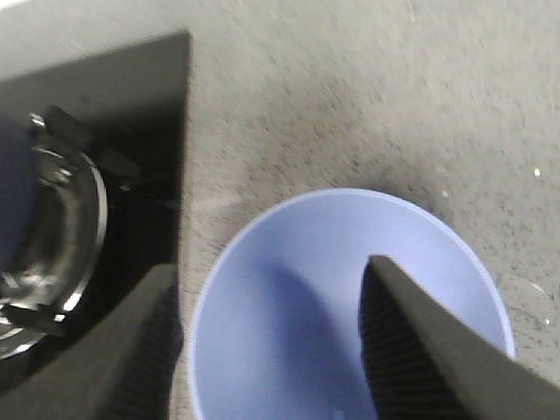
Q: camera view, up or down, to get the fingers pointed at the light blue bowl near [313, 307]
Use a full sentence.
A: In image space, the end effector points at the light blue bowl near [313, 307] after moving down.
Q: Tool tip moves 2.7 inches along its heading. Still short of the light blue bowl near [313, 307] afterwards?
A: yes
Q: Would you say the light blue bowl near [313, 307] is left or right of the gripper? Use a full sentence.
A: Compared with the jaws, the light blue bowl near [313, 307] is off to the right.
